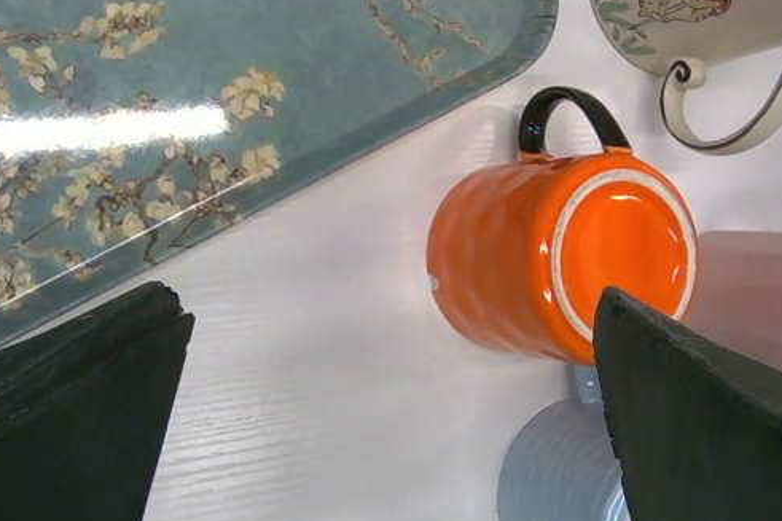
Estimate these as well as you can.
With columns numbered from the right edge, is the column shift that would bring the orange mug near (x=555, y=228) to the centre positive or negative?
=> Positive.
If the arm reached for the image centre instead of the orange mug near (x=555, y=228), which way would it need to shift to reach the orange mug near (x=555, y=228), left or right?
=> Right.
